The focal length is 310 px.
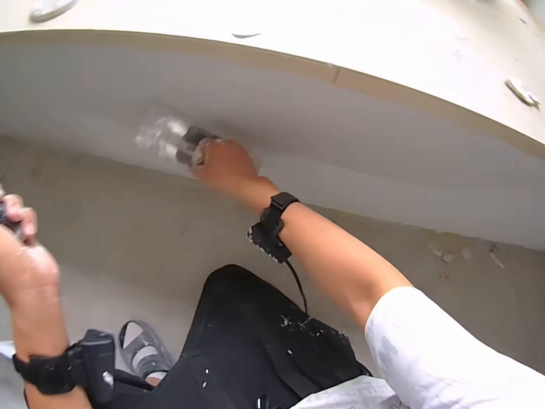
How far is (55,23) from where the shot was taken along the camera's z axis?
12.16 inches

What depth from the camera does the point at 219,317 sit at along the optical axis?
1.716 feet

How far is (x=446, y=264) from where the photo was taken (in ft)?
2.712

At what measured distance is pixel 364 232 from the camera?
2.773ft

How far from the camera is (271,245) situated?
17.30 inches

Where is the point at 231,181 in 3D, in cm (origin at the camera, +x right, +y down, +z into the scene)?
(-5.8, -3.2, 43.4)

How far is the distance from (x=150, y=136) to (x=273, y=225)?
26.9cm

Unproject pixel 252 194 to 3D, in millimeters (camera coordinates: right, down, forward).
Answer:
(-27, -14, 416)

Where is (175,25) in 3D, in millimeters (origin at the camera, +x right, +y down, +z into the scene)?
(-123, -220, 321)

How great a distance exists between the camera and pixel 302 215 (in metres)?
0.394

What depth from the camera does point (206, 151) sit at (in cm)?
46.8

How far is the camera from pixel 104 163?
801 mm

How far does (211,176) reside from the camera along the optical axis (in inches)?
17.66
